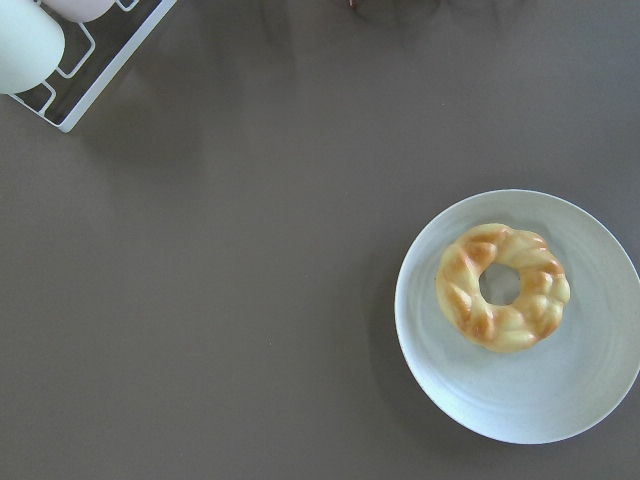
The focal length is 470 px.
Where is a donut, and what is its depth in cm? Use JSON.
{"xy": [512, 327], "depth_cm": 36.0}
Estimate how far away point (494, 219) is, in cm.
39.6
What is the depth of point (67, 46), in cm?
41.1
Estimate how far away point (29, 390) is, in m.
0.389
